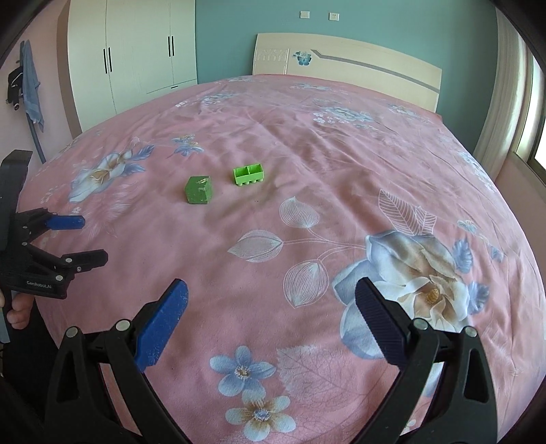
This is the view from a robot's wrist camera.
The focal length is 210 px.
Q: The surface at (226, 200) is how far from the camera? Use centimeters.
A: Approx. 28.7 centimeters.
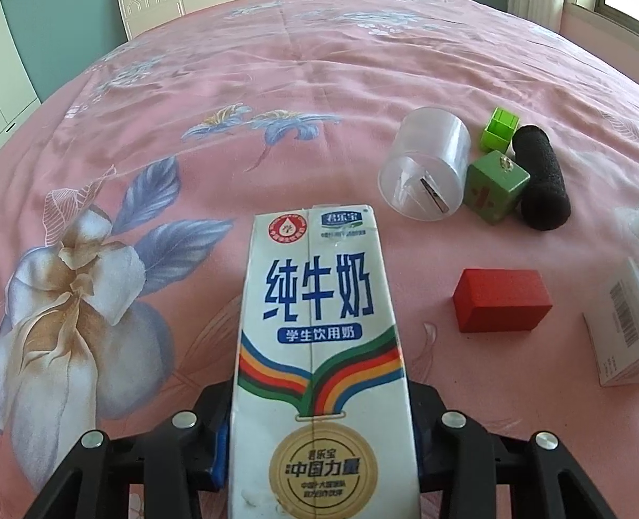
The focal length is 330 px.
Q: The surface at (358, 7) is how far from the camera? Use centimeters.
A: Approx. 72.3 centimeters.
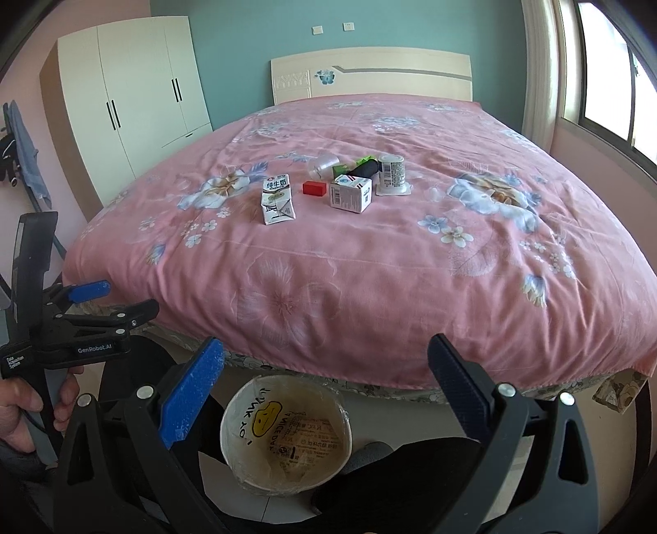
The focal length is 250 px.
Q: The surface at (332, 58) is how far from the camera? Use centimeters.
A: Approx. 159.9 centimeters.
